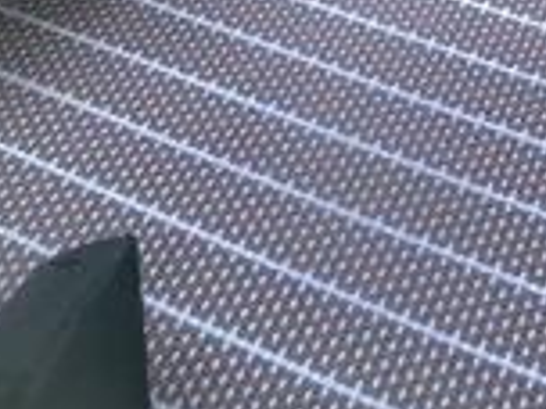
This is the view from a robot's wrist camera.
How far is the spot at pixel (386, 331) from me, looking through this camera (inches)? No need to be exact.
Around 4 in

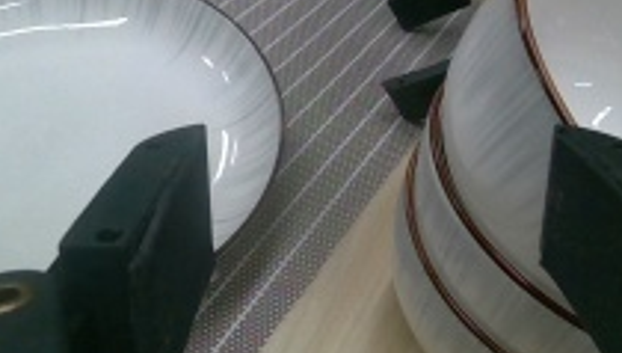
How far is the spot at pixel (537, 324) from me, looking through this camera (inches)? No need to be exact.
Around 6 in

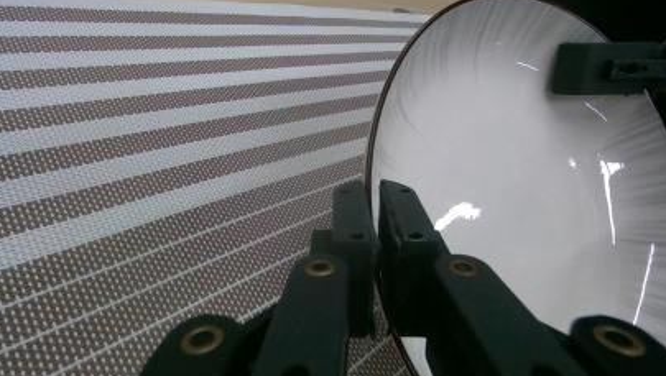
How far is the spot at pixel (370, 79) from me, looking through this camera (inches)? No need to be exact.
Around 11 in

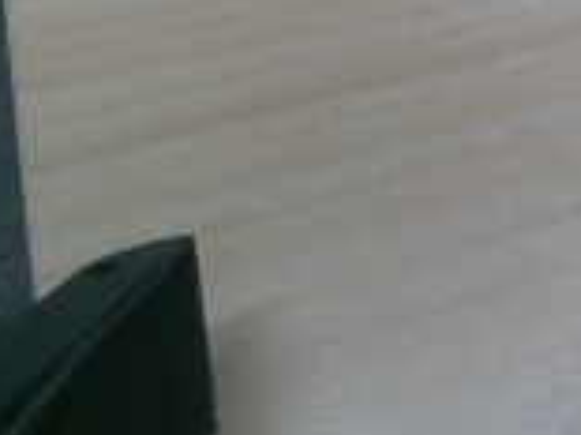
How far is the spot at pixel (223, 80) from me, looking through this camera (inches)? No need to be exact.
Around 5 in

